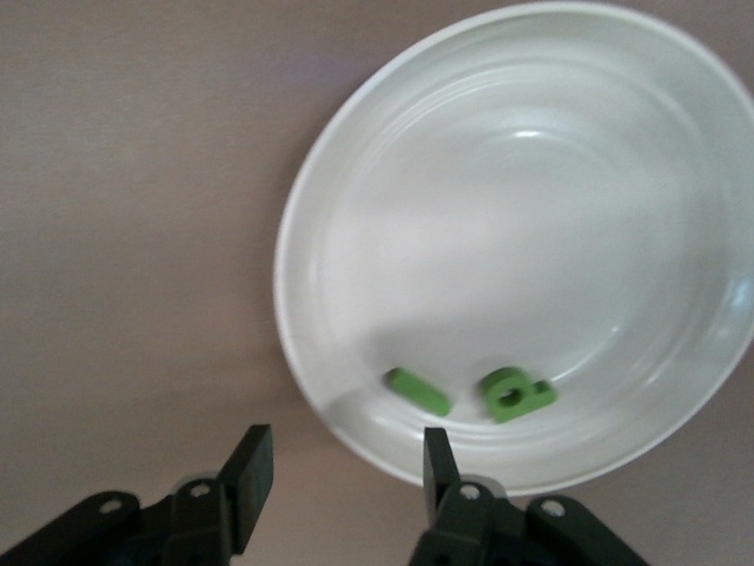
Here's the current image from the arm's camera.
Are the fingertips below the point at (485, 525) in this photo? no
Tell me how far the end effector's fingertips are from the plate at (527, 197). roughly 12.1 cm
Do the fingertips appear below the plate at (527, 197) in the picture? yes
